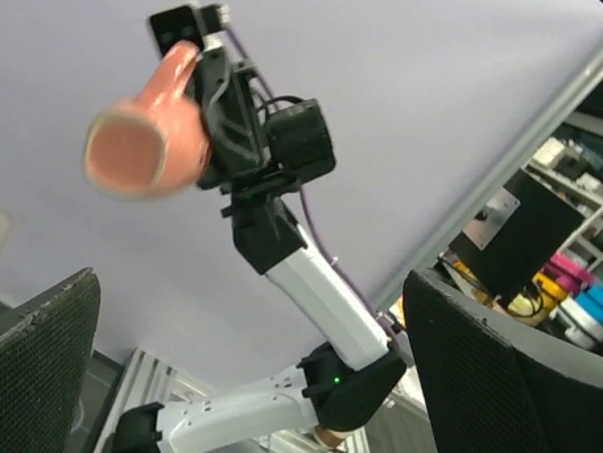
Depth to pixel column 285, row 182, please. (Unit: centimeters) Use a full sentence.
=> Looking through the camera, pixel column 285, row 182 is about 49.6 centimetres away.
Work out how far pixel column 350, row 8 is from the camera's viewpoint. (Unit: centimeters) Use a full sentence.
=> Looking through the camera, pixel column 350, row 8 is about 76.1 centimetres away.
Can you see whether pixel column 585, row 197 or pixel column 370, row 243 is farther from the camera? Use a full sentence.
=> Between pixel column 585, row 197 and pixel column 370, row 243, the object deeper in the scene is pixel column 585, row 197.
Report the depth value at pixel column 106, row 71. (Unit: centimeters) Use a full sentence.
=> Along the camera's viewing axis, pixel column 106, row 71 is 77.1 centimetres out.
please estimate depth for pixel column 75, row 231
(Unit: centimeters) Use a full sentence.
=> The estimated depth of pixel column 75, row 231 from the camera is 86.4 centimetres.
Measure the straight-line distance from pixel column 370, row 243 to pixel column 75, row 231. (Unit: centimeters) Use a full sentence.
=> A straight line from pixel column 370, row 243 to pixel column 75, row 231 would be 50.7 centimetres long.
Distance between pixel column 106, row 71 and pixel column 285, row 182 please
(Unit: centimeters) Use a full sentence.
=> Pixel column 106, row 71 and pixel column 285, row 182 are 44.3 centimetres apart.
